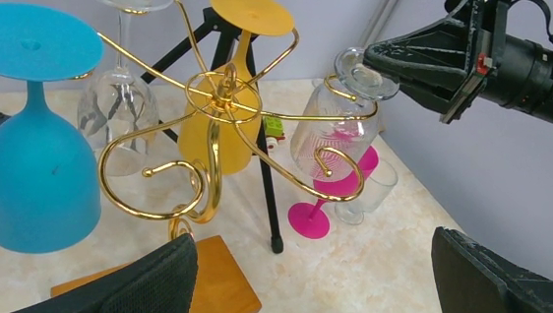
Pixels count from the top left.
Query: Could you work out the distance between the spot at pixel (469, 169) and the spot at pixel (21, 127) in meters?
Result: 0.826 meters
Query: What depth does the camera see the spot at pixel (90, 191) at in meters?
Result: 0.325 meters
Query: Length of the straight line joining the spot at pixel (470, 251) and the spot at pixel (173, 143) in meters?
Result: 0.655 meters
